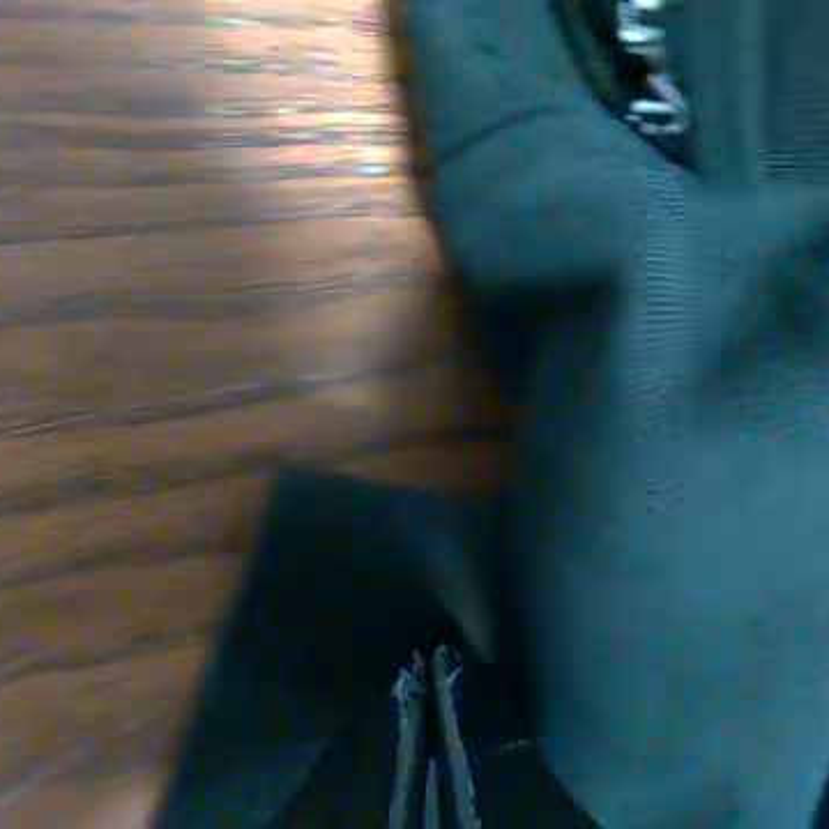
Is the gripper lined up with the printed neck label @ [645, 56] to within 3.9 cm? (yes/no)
No

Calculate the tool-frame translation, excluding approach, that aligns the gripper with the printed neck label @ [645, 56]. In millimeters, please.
32 mm to the right and 71 mm up

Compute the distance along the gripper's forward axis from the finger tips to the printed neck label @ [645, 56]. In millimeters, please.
About 49 mm

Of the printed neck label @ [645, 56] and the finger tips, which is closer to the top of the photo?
The printed neck label @ [645, 56]

